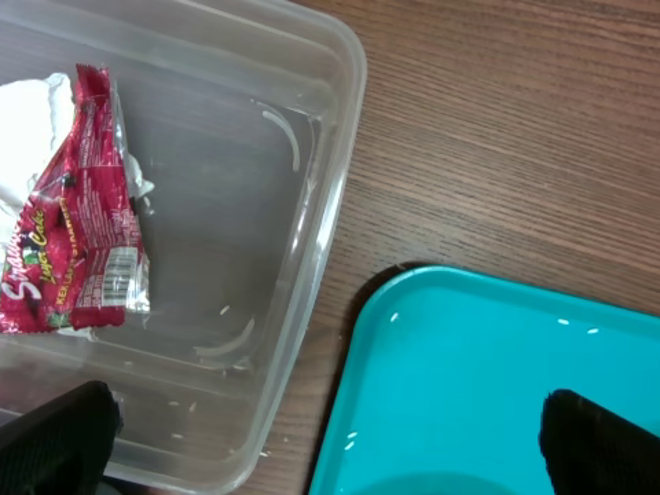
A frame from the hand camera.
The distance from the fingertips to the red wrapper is 18.2 cm.
